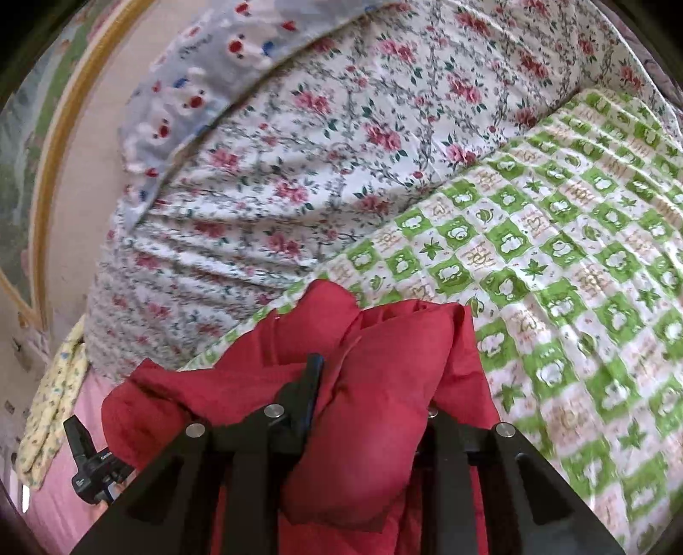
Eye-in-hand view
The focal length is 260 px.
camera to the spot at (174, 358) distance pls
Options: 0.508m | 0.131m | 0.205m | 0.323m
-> 0.508m
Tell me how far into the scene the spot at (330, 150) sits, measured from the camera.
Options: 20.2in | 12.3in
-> 12.3in
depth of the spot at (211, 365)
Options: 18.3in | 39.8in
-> 18.3in
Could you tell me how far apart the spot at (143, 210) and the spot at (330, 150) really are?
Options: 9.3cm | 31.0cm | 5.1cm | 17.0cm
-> 31.0cm
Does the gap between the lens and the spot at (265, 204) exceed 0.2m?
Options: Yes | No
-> Yes
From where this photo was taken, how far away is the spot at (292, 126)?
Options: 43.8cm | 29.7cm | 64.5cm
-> 29.7cm
